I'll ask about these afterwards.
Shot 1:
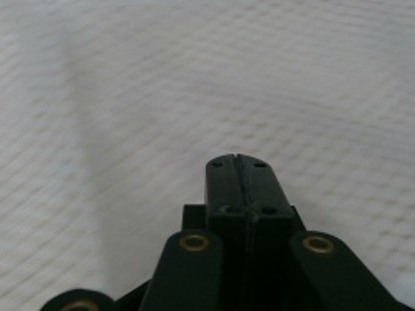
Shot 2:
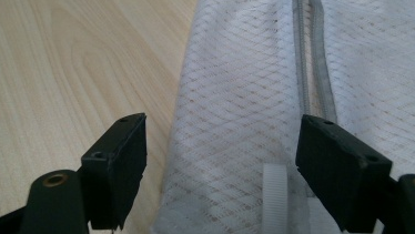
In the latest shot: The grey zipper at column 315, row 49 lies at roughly 14.5 centimetres from the camera.
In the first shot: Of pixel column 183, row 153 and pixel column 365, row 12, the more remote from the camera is pixel column 365, row 12.
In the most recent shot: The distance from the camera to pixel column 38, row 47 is 14.7 centimetres.
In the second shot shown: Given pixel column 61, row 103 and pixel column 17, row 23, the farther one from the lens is pixel column 17, row 23.
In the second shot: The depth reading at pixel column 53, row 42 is 14.9 centimetres.
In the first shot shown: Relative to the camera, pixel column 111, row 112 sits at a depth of 17.1 centimetres.
